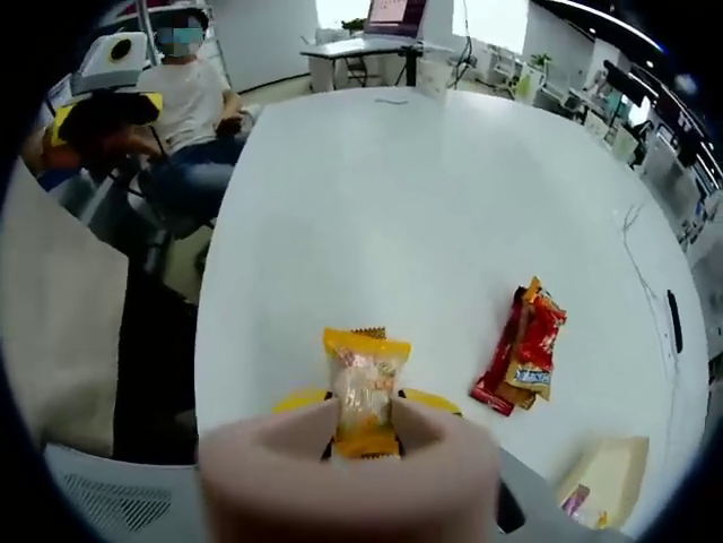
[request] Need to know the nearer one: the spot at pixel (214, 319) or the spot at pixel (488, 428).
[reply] spot at pixel (488, 428)
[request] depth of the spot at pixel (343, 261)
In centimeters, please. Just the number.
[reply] 19.7
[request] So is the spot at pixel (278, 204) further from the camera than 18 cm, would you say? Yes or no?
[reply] yes
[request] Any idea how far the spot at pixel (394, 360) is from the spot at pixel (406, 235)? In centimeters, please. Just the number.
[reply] 12.0
